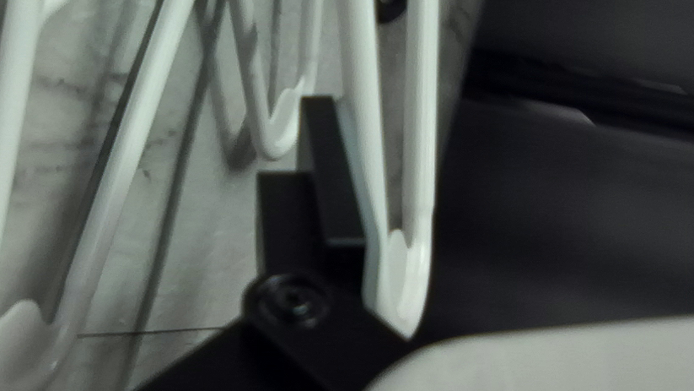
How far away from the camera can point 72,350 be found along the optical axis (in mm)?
179

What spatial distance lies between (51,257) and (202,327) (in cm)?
10.5

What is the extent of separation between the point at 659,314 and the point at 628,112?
0.503 ft

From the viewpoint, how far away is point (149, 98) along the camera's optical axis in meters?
0.171

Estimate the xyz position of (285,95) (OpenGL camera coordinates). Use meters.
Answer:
(-0.018, 0.028, -0.252)

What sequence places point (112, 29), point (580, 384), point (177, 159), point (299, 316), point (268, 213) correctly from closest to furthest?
point (580, 384) < point (299, 316) < point (268, 213) < point (112, 29) < point (177, 159)

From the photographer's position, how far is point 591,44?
74.7cm

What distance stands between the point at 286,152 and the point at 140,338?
0.070 m

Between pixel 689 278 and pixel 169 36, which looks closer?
pixel 169 36

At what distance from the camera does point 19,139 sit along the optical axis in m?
0.137

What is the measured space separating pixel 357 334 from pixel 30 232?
7.3cm

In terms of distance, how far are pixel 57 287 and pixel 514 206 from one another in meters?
0.601

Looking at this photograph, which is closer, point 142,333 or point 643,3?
point 142,333

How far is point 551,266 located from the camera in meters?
0.731

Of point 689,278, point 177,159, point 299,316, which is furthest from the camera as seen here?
point 689,278

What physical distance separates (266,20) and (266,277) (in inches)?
5.46

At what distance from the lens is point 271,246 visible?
0.120 m

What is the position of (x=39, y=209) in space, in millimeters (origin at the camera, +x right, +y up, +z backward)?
(-53, -3, -149)

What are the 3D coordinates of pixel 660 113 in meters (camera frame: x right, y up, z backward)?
(0.235, 0.063, -0.718)

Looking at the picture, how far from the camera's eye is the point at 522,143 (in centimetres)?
73.6

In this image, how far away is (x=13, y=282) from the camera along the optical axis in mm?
146

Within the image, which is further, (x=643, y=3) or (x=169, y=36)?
(x=643, y=3)

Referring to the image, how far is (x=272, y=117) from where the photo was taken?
24.6 centimetres
